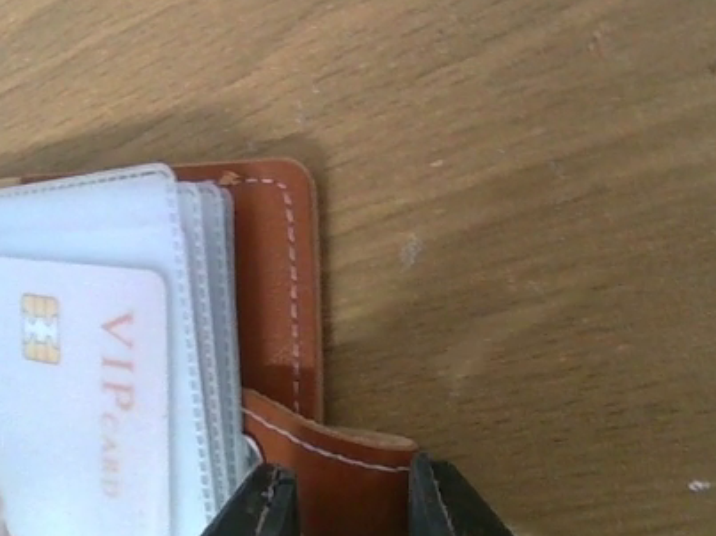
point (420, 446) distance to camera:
10cm.
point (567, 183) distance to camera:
9cm.
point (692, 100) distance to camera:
9cm.
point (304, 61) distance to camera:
11cm.
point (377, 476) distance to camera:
10cm.
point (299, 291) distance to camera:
11cm.
